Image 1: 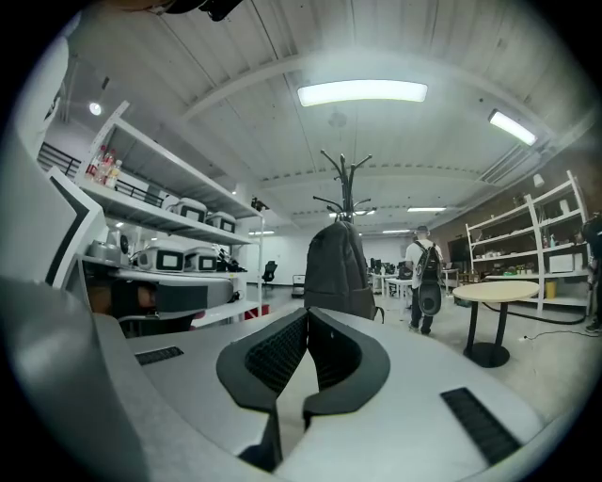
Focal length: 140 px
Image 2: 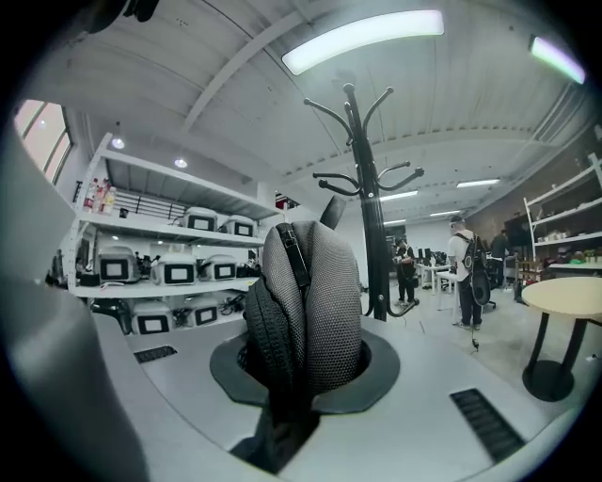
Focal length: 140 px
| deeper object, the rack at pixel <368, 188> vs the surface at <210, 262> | The surface at <210, 262>. |
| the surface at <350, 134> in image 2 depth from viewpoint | 0.36 meters. |
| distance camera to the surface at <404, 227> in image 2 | 4.04 meters. |
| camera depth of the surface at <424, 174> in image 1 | 2.05 meters. |
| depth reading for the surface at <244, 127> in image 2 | 1.47 meters. |
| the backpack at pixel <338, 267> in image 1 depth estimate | 0.46 meters. |
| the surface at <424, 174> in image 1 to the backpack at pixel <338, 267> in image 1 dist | 2.95 meters. |
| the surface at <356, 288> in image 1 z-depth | 0.42 meters. |
